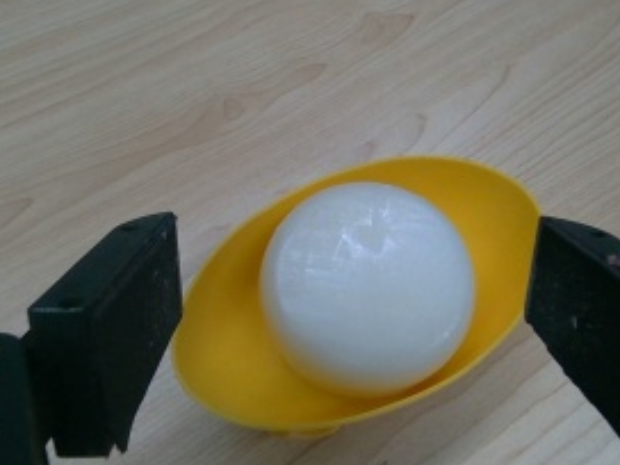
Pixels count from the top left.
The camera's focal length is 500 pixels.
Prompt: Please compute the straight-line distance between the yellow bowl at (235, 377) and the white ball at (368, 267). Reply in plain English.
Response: A string stretched from the yellow bowl at (235, 377) to the white ball at (368, 267) would measure 53 mm.

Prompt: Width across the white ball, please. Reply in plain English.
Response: To fit around the white ball, the fingers should spread 63 mm.

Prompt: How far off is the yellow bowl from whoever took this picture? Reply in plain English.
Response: The distance from the camera to the yellow bowl is 152 mm.

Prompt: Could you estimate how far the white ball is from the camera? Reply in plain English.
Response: Seen from the camera, the white ball lies at a depth of 144 mm.

